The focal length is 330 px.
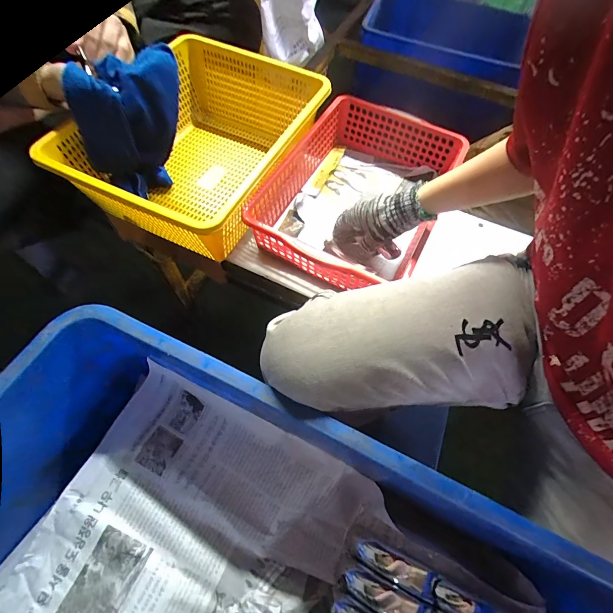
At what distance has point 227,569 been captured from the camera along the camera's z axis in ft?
1.250

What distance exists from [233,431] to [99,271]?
2.923ft

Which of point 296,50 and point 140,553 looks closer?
point 140,553

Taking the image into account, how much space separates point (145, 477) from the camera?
0.396 metres

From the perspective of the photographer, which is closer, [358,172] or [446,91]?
[358,172]

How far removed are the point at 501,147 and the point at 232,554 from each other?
570 mm

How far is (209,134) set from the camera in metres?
0.655

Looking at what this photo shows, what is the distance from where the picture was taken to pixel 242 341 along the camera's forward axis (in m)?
1.176

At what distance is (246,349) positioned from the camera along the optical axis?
118.5cm

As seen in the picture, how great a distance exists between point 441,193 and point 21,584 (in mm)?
656

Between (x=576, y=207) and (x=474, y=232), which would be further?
(x=474, y=232)

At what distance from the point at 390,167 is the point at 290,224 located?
25.5cm

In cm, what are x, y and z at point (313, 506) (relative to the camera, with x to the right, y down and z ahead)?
(0.8, 24.3, 39.4)

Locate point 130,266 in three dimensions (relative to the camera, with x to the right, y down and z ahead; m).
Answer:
(-0.576, -0.131, 1.065)

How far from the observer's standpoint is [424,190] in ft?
1.364

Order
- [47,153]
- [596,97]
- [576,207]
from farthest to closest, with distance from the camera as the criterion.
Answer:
[47,153] → [576,207] → [596,97]

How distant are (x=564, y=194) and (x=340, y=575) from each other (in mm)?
455

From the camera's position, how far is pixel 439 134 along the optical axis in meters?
0.584

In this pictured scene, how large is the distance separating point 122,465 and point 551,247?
1.621ft

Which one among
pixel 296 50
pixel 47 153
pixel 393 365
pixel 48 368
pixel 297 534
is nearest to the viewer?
pixel 393 365

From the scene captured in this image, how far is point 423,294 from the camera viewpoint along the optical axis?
1.113 ft

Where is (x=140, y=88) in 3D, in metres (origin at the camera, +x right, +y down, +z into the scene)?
(-0.236, -0.310, 0.463)

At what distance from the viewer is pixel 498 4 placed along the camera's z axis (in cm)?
166.7
